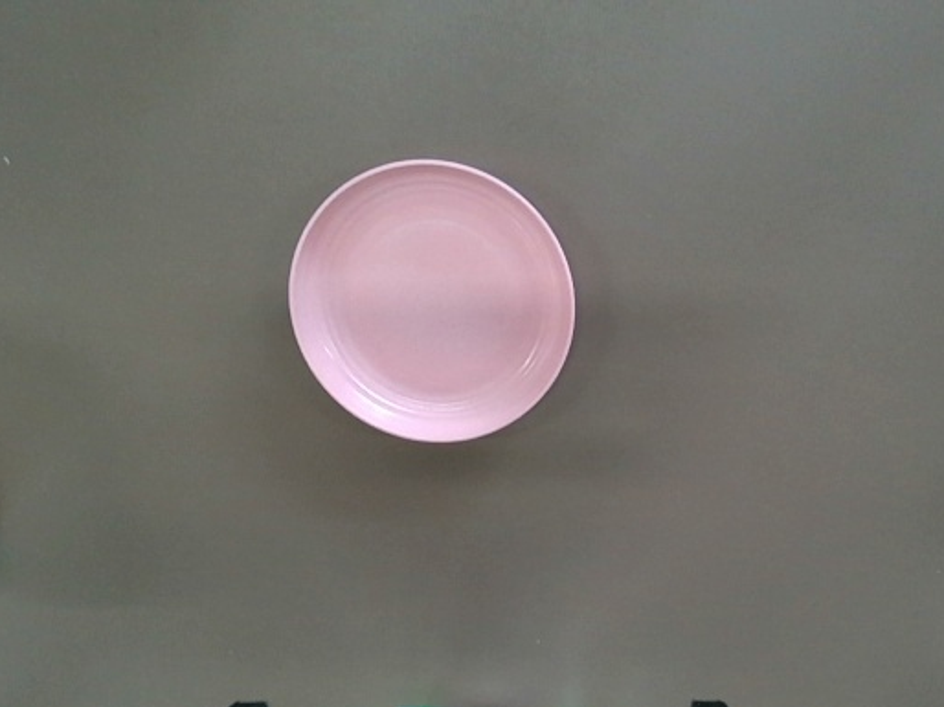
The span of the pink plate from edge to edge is 19.7 cm.
